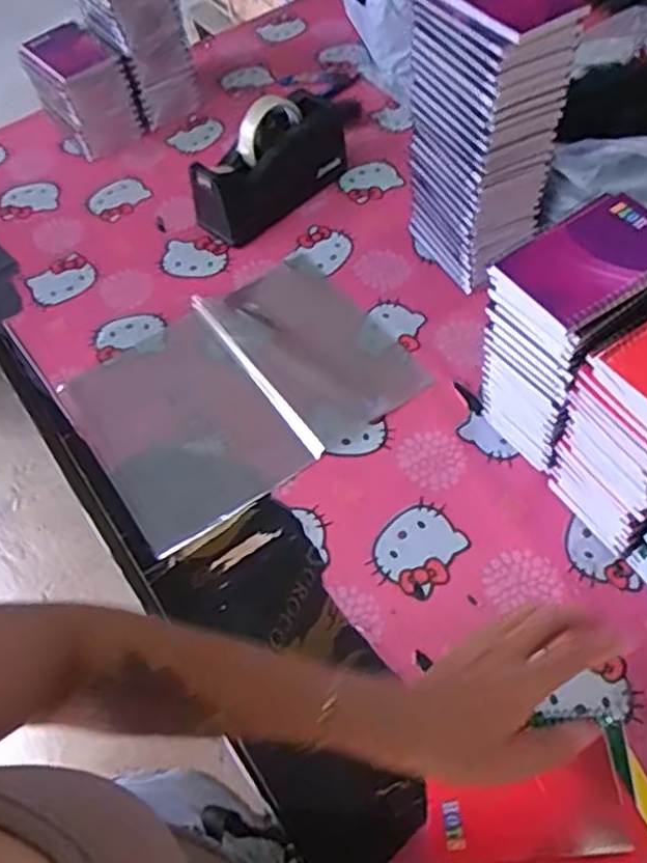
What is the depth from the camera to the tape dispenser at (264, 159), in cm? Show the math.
Opposite edges: (196, 221), (358, 103)
Physical size parallel to the image plane ≈ 24.7 cm
Size in the image = √((358 - 196)² + (221 - 103)²) = 200 px
Focal length ≈ 710 px
Distance = focal length × physical size / size in the image = 710 × 24.7 / 200 = 87.7 cm
